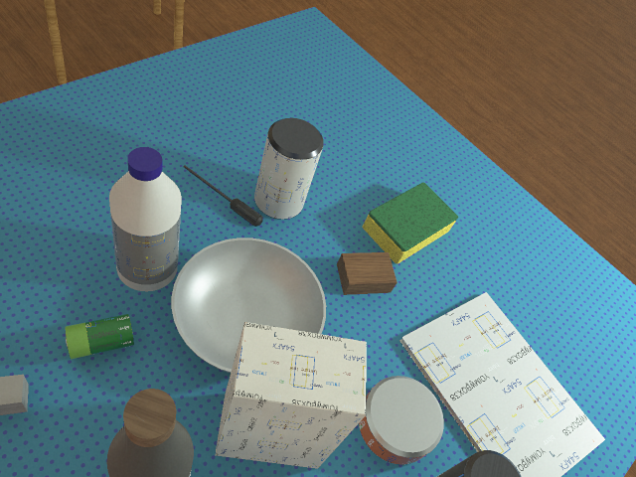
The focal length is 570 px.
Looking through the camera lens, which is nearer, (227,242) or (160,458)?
(160,458)

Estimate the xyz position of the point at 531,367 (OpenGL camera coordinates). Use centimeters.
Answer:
(25.6, -15.5, -67.9)

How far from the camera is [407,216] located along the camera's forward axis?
74.1 centimetres

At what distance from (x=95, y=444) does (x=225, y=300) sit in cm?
19.6

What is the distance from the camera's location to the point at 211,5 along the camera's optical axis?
2329 millimetres

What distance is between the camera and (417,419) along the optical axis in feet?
1.903

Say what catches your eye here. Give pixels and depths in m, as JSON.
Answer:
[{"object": "can", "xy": [401, 420], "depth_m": 0.576}, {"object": "bottle", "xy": [150, 439], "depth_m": 0.327}, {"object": "screwdriver", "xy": [236, 204], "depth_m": 0.712}, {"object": "book", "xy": [501, 390], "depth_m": 0.652}]

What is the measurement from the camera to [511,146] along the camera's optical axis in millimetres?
2243

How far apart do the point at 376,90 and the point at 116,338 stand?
585 mm

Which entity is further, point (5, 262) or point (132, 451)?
point (5, 262)

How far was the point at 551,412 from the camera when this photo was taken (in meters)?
0.650

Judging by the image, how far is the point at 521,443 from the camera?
2.031 ft

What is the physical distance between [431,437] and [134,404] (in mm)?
342

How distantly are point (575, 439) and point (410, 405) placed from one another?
0.680 feet

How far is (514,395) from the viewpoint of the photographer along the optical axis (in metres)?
0.652

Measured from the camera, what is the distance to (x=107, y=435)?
1.762 feet

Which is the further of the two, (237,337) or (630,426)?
(630,426)

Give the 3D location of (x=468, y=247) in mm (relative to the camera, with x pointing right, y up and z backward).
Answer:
(208, -13, -780)
